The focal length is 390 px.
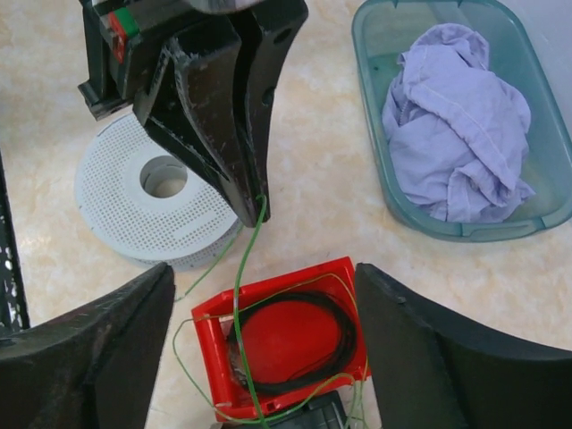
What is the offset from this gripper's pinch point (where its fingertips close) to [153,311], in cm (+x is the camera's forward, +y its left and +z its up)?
(-2.9, 3.4, -0.9)

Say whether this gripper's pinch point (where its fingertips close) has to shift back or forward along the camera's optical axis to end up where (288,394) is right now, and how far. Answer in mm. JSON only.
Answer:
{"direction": "forward", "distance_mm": 215}

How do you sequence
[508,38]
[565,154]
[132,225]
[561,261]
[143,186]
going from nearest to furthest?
[132,225] → [143,186] → [565,154] → [561,261] → [508,38]

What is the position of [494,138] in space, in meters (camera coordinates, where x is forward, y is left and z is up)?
(0.484, -0.259, 0.095)

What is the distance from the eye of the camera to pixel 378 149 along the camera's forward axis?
46.5cm

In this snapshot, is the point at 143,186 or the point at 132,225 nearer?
the point at 132,225

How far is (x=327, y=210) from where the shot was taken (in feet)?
1.705

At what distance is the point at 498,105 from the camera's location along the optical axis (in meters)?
0.501

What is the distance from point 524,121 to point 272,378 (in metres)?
0.472

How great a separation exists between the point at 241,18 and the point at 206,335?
0.353 metres

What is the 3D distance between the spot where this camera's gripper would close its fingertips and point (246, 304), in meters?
0.298

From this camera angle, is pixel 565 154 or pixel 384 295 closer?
pixel 384 295

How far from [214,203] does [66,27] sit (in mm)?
406

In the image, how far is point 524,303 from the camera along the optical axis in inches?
19.73

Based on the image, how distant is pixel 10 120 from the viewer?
523mm

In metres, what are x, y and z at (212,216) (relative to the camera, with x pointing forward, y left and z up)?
(0.432, 0.083, -0.003)

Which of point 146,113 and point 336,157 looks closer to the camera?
point 146,113

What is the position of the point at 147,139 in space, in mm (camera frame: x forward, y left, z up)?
(457, 166, 89)

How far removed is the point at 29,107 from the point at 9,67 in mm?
80

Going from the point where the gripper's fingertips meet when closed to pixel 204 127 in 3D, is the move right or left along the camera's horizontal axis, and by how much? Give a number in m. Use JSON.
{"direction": "left", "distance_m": 0.024}

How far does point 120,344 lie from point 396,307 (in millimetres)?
71

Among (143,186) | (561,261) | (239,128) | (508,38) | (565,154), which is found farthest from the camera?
(508,38)

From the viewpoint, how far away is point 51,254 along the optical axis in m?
0.466

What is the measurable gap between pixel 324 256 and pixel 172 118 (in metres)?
0.348

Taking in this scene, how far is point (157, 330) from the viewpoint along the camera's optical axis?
0.124 metres

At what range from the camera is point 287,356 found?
44.5cm

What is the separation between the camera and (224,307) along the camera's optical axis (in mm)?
416
